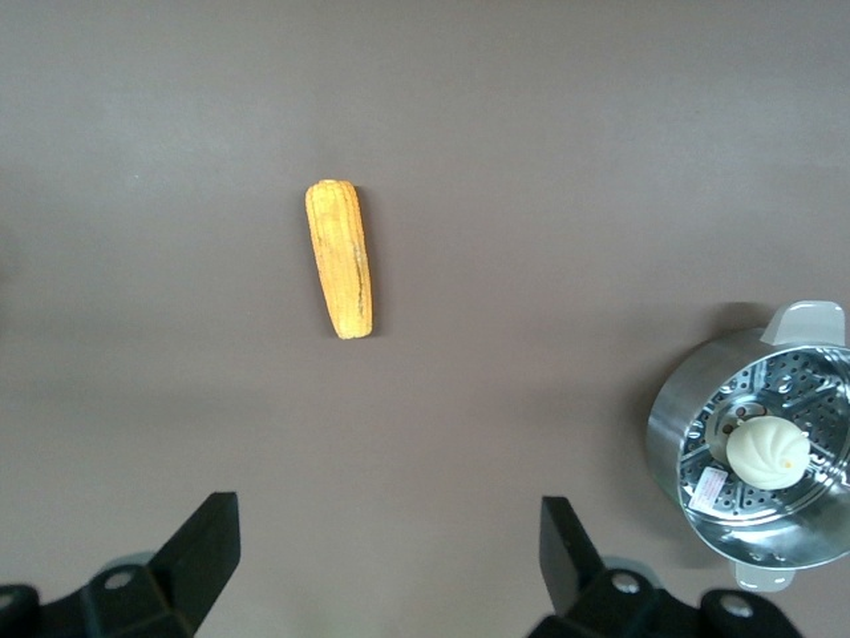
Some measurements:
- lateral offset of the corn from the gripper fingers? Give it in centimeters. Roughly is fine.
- The left/right gap between the gripper fingers and the corn measures 7 cm to the left.
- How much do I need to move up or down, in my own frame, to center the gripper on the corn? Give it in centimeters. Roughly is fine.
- Seen from the wrist camera, the corn sits off the gripper axis vertically, at 12 cm up.
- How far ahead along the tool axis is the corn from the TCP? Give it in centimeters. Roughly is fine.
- In the pointing direction, the distance still to close between the jaws and the corn is 33 cm.
